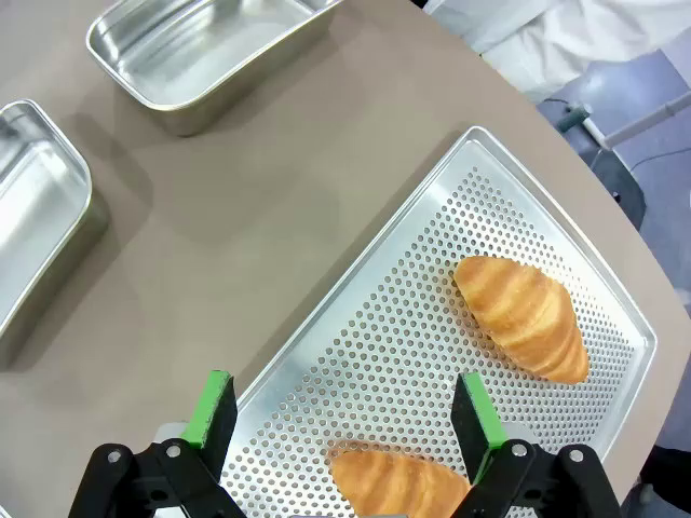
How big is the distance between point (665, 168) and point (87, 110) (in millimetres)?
2465

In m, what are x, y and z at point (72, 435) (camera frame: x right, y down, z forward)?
(-0.197, 0.122, 0.212)

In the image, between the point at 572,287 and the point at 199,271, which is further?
the point at 572,287

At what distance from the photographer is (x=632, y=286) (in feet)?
1.084

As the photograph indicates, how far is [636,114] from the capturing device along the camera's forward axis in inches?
65.73

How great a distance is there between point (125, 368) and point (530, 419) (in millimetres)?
313

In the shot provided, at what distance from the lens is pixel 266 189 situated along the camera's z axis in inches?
10.55

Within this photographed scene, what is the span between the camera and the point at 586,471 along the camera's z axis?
0.241 ft

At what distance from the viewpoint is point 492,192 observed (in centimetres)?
30.5

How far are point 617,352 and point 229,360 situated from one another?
1.154ft

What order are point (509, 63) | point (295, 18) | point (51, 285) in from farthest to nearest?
point (509, 63) > point (295, 18) > point (51, 285)

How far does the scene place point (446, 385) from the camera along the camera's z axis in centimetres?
27.3

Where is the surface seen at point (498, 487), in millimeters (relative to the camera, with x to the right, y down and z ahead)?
(35, 51, 75)

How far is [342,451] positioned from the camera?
25.1cm

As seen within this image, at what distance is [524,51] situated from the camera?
1.193ft

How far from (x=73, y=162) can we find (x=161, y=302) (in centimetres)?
11.8

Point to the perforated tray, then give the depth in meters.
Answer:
(378, 325), 0.269 meters
